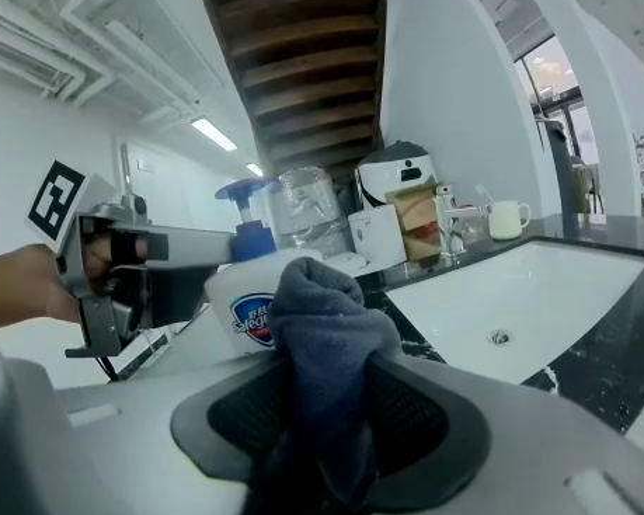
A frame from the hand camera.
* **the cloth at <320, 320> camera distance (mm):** 97
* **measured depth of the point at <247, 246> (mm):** 138
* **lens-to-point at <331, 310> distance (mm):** 98
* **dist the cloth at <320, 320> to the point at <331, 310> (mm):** 7
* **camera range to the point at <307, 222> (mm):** 1450
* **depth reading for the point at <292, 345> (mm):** 96
